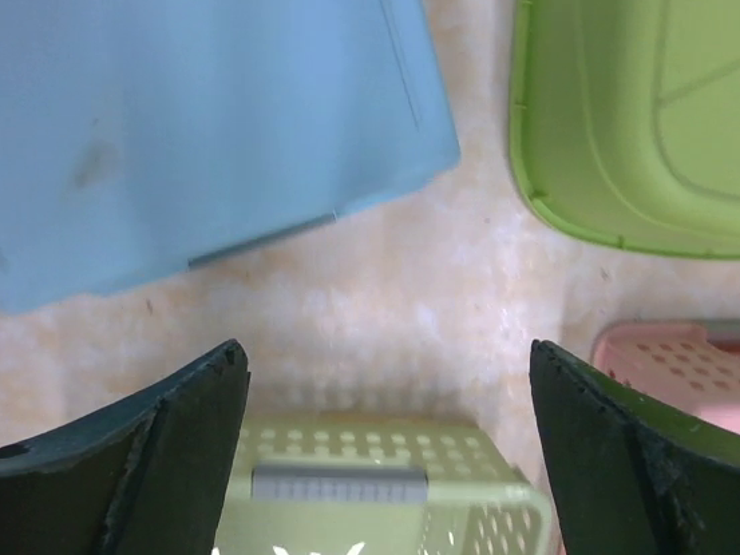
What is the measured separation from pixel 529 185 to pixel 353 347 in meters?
0.135

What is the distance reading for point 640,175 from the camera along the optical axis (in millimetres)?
219

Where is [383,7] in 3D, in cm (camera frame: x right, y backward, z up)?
(0.5, -18.8, 9.7)

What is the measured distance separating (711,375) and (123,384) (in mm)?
326

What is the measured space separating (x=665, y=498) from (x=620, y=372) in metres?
0.251

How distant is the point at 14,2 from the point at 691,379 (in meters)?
0.337

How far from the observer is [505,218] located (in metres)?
0.296

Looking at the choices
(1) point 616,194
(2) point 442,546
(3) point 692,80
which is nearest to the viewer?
(3) point 692,80

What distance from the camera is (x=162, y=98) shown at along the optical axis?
190 mm

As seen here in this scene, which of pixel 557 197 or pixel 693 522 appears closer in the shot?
pixel 693 522

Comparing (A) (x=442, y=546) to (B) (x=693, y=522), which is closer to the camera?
(B) (x=693, y=522)

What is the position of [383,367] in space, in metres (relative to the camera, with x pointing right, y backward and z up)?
(0.008, -0.311, -0.053)

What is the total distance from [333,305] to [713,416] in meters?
0.201

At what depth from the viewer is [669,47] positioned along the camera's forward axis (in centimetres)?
20.4

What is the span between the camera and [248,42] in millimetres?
187

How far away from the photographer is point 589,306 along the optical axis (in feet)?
1.029

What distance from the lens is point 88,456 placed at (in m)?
0.073

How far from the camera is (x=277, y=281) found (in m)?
0.293

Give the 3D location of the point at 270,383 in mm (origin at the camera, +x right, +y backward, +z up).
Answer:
(-58, -307, -62)

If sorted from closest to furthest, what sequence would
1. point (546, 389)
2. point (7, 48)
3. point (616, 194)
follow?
point (546, 389)
point (7, 48)
point (616, 194)

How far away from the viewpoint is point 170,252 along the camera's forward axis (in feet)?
0.664

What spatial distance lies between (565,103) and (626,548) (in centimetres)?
20.6

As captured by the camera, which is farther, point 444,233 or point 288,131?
point 444,233
